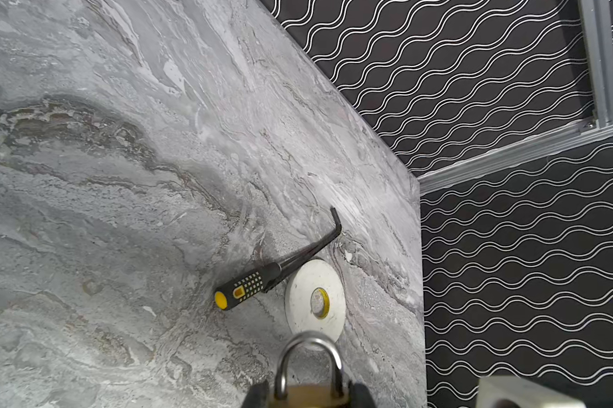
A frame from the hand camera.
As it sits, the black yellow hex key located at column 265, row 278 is 2.8 cm tall.
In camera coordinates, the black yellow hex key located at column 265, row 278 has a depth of 36.4 cm.
